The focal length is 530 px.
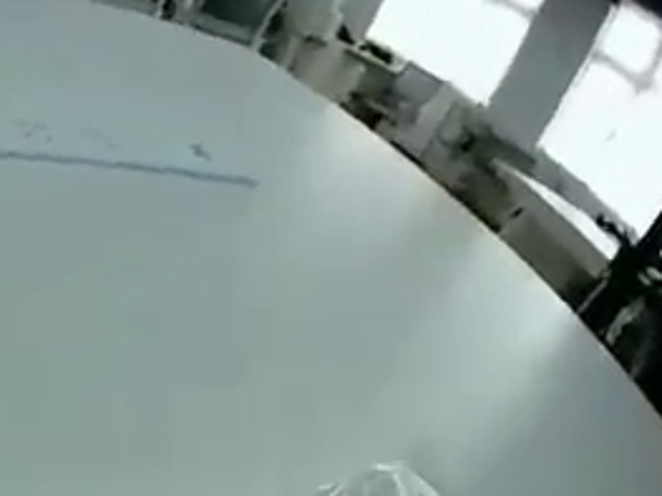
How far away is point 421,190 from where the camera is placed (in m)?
0.68

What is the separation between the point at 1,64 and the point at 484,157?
469.7 centimetres

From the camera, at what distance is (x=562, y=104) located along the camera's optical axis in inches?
176.87

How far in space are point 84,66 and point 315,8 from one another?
307.9cm

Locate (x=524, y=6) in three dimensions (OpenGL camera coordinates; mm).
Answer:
(2048, 2318, -4624)

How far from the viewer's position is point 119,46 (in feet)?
1.80

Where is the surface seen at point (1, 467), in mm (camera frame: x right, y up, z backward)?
(-86, -59, -114)

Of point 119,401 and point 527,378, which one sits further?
point 527,378

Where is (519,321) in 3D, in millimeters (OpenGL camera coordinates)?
(179, -62, -474)

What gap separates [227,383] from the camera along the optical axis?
0.20 m

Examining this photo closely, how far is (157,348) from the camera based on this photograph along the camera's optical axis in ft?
0.62

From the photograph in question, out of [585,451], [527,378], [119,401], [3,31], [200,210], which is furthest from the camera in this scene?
[3,31]

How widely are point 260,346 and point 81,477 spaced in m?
0.11

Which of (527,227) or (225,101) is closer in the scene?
(225,101)

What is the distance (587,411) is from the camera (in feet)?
1.31

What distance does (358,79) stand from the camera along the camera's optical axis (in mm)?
4710

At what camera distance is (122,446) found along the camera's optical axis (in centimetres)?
14.4

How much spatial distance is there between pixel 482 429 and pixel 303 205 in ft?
0.68

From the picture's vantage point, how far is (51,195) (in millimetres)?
234

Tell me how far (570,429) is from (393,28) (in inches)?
220.73

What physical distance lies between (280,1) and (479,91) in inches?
103.63

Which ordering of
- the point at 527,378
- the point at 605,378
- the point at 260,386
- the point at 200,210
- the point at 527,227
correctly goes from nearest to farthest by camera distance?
the point at 260,386
the point at 200,210
the point at 527,378
the point at 605,378
the point at 527,227

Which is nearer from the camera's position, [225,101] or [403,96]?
[225,101]
